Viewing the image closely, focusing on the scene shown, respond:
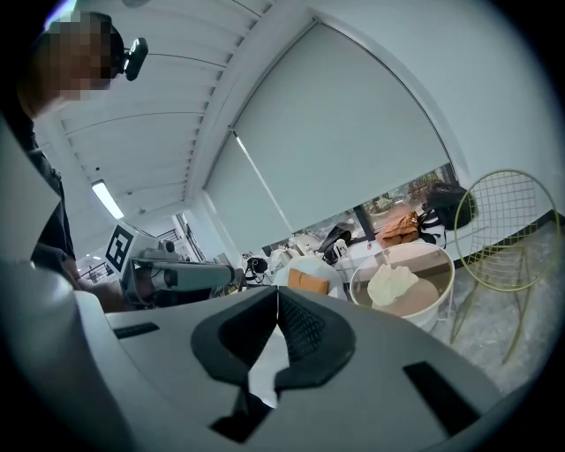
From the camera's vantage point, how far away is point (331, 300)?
8.0 cm

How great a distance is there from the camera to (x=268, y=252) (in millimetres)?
2369

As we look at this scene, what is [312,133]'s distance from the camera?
113.1 centimetres

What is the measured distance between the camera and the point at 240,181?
2028 millimetres

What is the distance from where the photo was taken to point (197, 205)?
10.171ft

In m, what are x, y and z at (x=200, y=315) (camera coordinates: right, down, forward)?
(-0.041, 0.048, 0.055)

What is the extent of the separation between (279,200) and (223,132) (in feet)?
4.711

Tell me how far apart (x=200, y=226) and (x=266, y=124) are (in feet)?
10.513

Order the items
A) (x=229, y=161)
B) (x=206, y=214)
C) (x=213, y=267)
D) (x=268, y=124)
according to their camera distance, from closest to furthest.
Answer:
(x=213, y=267) → (x=268, y=124) → (x=229, y=161) → (x=206, y=214)

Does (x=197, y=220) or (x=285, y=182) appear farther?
(x=197, y=220)

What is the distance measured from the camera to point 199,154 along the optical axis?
199.5 centimetres

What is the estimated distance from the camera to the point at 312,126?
1.097m

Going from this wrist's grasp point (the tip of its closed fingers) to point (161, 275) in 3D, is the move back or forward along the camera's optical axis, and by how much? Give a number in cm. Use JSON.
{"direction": "forward", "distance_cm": 2.6}

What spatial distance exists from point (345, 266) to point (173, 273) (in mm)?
1364

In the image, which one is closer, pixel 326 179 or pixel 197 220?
pixel 326 179

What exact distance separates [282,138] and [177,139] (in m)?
1.787

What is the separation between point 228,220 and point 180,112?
2097 mm

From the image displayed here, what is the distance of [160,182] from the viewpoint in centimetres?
220.2

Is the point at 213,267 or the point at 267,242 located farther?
the point at 267,242

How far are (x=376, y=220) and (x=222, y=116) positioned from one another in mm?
2377

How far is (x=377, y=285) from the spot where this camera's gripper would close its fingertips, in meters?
0.720

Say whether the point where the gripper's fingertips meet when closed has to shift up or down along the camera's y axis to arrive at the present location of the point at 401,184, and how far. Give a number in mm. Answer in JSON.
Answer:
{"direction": "up", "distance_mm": 358}

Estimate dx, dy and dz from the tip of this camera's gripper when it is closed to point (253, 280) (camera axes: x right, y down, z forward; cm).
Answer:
(-49.2, 106.3, 233.2)

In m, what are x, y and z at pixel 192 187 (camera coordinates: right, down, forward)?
(-2.021, -0.810, 2.758)

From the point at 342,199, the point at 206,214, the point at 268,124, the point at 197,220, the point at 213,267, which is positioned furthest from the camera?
the point at 197,220

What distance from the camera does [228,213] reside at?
263.5cm

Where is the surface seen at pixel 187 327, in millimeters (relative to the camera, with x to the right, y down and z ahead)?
(-40, 46, 42)
